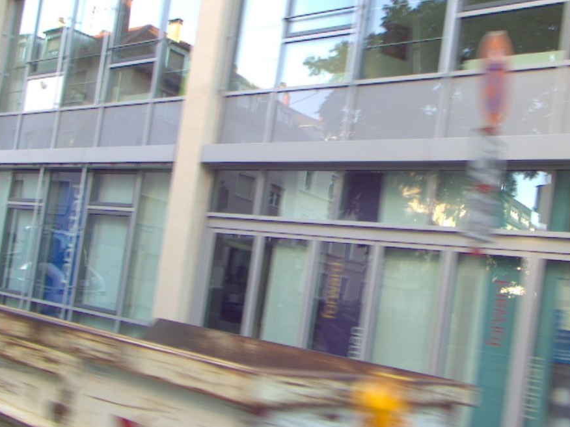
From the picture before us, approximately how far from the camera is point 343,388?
3955mm

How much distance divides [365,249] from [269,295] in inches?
60.3

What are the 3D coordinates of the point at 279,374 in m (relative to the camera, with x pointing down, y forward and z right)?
(1.07, 4.34, -0.04)

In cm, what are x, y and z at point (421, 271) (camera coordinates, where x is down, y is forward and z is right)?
(62, 706, 153)

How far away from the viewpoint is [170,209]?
9248 millimetres

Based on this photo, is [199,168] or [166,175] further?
[166,175]

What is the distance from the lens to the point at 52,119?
1206cm

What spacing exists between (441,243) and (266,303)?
4.05m

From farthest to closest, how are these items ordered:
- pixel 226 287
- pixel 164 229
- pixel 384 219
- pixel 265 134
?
1. pixel 226 287
2. pixel 164 229
3. pixel 265 134
4. pixel 384 219

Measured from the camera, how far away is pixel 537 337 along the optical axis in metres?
6.07

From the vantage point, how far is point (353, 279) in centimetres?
763

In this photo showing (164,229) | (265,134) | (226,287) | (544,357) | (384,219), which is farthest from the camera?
(226,287)

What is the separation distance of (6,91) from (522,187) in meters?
10.7

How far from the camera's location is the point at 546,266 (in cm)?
616

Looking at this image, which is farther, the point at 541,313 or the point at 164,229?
the point at 164,229

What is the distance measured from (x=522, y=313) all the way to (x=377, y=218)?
2102mm

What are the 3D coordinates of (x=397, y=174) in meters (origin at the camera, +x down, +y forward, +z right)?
(-0.42, 7.23, 1.27)

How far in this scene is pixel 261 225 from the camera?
8433 mm

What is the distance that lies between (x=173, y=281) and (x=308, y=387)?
5.13 m

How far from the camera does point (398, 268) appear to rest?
7.22 m

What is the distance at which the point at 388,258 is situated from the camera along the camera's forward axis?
290 inches

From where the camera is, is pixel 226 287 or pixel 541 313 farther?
pixel 226 287

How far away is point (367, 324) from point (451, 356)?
3.38 ft
